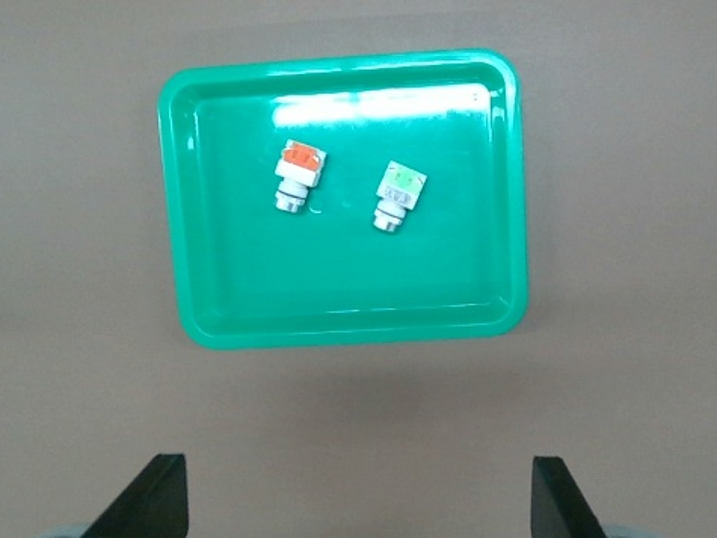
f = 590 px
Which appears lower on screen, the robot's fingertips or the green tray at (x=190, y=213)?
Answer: the robot's fingertips
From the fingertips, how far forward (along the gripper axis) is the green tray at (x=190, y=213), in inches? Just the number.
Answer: 16
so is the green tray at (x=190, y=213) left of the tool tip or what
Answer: yes
